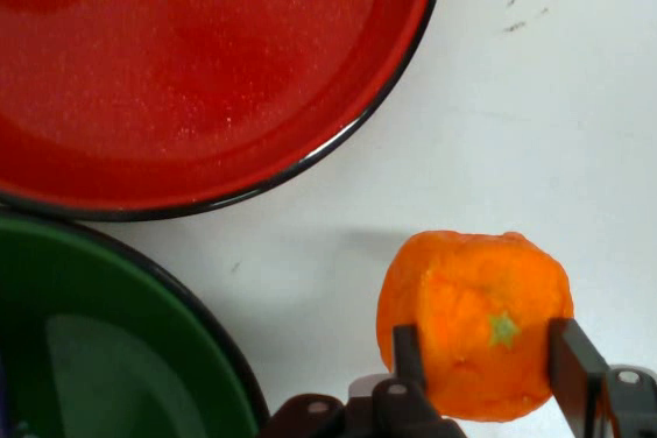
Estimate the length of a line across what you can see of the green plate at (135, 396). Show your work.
Real size ≈ 9.4 cm
Opposite edges: (8, 385), (255, 385)
Size in pixels = 255 − 8 = 247 px
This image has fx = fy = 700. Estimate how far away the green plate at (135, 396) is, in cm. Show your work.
Distance from the camera = focal length × real size / size in pixels = 700 × 9.4 / 247 = 26.6 cm
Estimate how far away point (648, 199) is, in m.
0.30
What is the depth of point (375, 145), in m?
0.29
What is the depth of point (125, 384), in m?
0.27
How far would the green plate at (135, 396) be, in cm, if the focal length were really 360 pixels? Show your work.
Distance from the camera = focal length × real size / size in pixels = 360 × 9.4 / 247 = 13.7 cm
